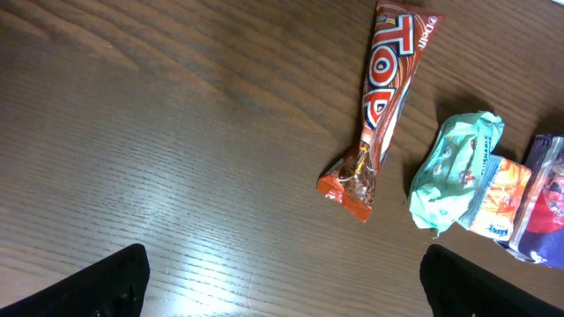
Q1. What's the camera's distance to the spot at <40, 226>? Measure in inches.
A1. 8.6 in.

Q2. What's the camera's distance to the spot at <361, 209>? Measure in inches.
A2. 9.1 in.

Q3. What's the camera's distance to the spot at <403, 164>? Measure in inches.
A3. 10.5 in.

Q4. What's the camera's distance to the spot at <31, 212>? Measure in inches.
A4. 8.4 in.

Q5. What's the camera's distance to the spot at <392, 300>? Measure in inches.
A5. 11.7 in.

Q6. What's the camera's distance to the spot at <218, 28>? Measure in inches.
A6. 8.3 in.

